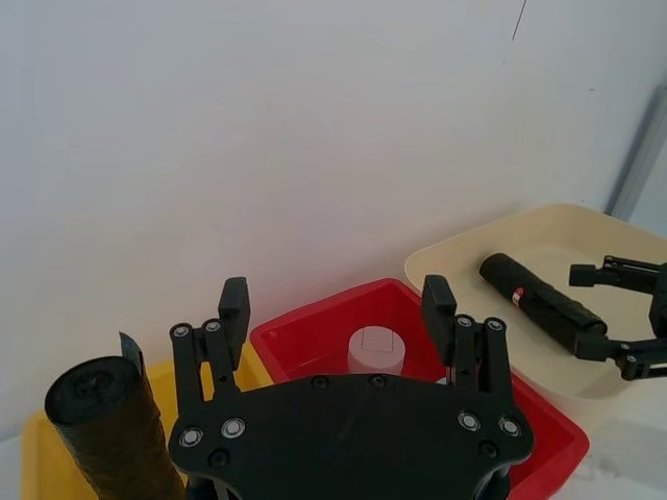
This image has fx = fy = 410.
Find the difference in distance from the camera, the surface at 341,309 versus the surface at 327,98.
Looks like 65mm.

